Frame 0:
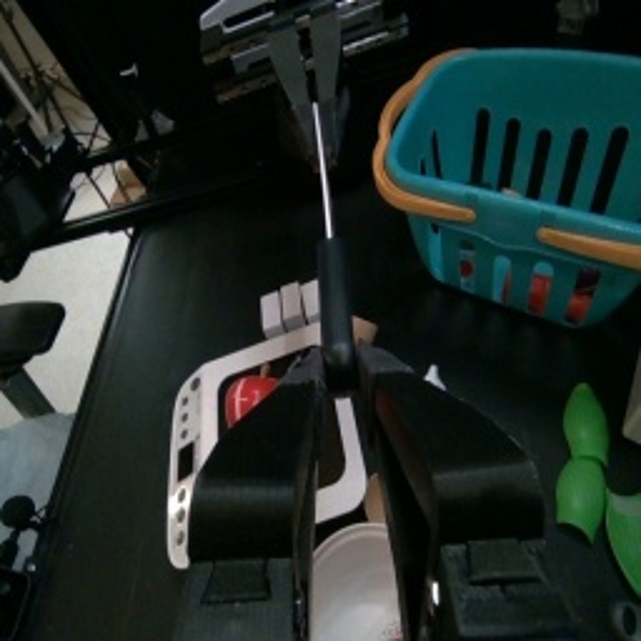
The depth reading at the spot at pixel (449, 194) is 307 mm.
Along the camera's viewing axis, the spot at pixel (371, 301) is 411 mm out.
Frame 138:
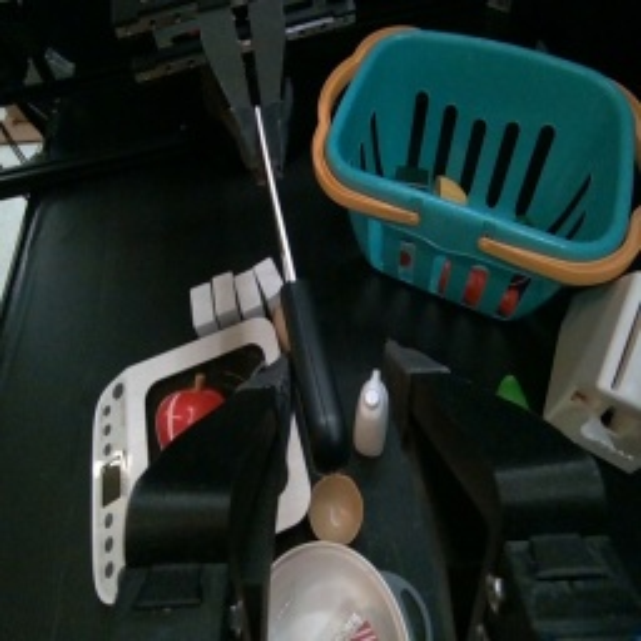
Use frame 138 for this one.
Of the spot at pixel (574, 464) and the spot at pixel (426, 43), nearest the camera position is the spot at pixel (574, 464).
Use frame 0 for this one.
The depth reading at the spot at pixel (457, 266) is 370 mm.
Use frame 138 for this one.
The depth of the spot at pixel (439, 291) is 370 mm.
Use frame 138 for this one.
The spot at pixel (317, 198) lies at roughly 452 mm from the camera.
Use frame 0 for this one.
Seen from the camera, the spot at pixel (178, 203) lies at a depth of 567 mm.
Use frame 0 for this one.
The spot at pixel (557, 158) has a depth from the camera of 384 mm.
